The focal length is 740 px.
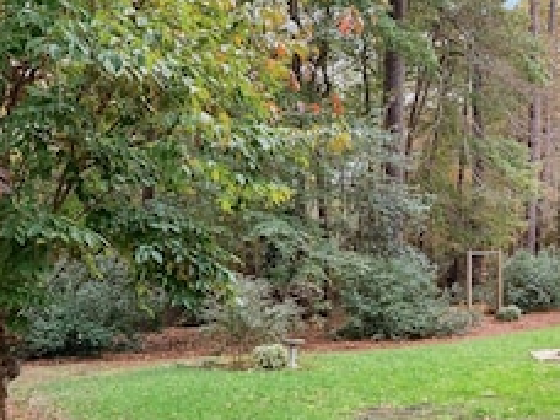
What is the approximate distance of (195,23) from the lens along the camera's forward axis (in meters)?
4.28

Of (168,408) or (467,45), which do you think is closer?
(168,408)

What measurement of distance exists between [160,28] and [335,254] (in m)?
10.1

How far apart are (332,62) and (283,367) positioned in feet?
28.8

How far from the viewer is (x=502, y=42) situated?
54.7 feet

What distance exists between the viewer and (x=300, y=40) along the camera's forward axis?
4.83 m

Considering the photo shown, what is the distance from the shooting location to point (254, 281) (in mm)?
12790

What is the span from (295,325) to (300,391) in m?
5.48

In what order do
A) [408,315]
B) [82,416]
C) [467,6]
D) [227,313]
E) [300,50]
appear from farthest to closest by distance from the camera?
[467,6]
[408,315]
[227,313]
[82,416]
[300,50]

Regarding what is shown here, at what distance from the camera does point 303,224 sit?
14.0 metres

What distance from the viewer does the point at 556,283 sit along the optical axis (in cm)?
1711

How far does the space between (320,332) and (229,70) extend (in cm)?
1092

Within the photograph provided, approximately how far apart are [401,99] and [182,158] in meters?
12.1

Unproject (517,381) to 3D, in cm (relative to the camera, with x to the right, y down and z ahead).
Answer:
(276, 200, 827)

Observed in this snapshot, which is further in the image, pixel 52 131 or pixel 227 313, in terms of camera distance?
pixel 227 313

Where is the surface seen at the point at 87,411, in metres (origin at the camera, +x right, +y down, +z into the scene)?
(-1.91, 2.05, 7.92)

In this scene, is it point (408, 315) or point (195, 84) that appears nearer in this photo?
point (195, 84)

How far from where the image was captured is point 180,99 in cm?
400

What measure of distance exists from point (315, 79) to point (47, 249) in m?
13.2

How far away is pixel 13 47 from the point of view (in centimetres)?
381

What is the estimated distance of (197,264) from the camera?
4131 millimetres

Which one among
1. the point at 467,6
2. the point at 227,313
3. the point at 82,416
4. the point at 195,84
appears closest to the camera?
the point at 195,84

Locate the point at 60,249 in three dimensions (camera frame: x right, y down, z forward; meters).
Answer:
(-1.05, 0.20, 3.87)
